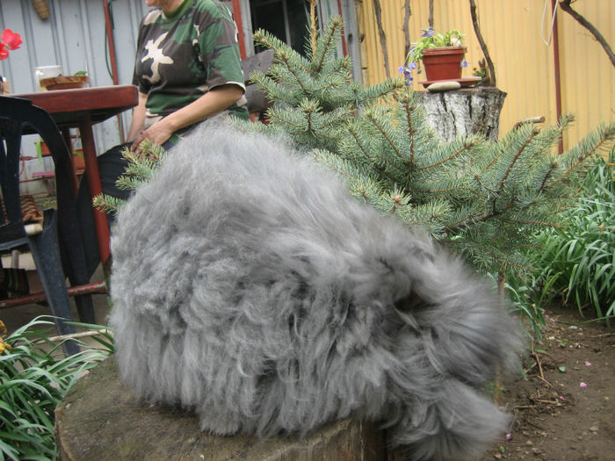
which is nearer, the evergreen tree at pixel (414, 158) or the wooden log at pixel (464, 111)
The evergreen tree
How long would a straight line from the evergreen tree at pixel (414, 158) to the wooden log at pixel (464, 111) be? Give it in m.
Around 1.26 metres
Compared with the point at (324, 126), is the dark trousers farther from the camera? Yes or no?
Yes
Compute the depth of the red wooden table in camera coordinates. Give it in m.
Around 2.90 metres
camera to the terracotta flower pot at pixel (443, 62) distance pls
Give it in m.
Around 3.58 metres
Which is at a greater distance from the camera, the point at (172, 386) or the point at (192, 74)?
The point at (192, 74)
